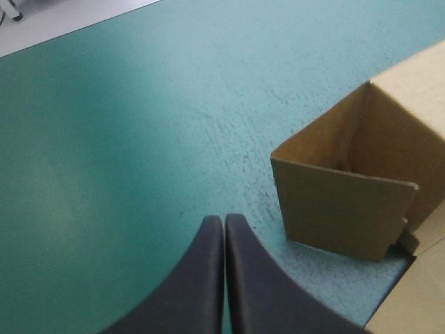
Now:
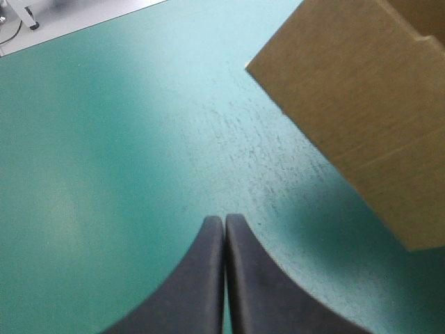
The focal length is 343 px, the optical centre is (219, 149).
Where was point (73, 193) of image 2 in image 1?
[70, 198]
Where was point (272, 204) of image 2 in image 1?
[267, 208]
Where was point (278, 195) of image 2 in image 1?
[272, 199]
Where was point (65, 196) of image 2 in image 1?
[62, 202]
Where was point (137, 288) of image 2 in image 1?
[136, 292]
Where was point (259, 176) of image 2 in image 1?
[253, 180]
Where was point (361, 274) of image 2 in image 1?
[351, 275]
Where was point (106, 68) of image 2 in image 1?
[99, 72]
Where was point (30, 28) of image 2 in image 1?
[14, 19]
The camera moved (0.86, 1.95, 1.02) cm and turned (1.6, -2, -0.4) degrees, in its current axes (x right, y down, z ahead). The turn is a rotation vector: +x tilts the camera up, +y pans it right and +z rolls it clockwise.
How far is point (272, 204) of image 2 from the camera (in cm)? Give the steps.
In image 1: (267, 208)
Lens distortion: small
Corrected for the turn = (267, 208) rotated by (-1.6, 2, 0.4) degrees = (279, 219)
Shift in y = 219 − 204 = 15 px
Pixels from centre = 219 − 149 = 70 px
Depth = (focal length × move down − pixels from centre × move ahead) ÷ shift = (343 × 1.95 − 70 × 1.02) ÷ 15 = (668.85 − 71.4) ÷ 15 = 597.45 ÷ 15 = 39.8 cm
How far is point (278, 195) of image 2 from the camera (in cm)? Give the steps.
In image 1: (272, 199)
Lens distortion: small
Corrected for the turn = (272, 199) rotated by (-1.6, 2, 0.4) degrees = (284, 210)
Shift in y = 210 − 195 = 15 px
Pixels from centre = 210 − 149 = 61 px
Depth = (focal length × move down − pixels from centre × move ahead) ÷ shift = (343 × 1.95 − 61 × 1.02) ÷ 15 = (668.85 − 62.22) ÷ 15 = 606.63 ÷ 15 = 40.4 cm
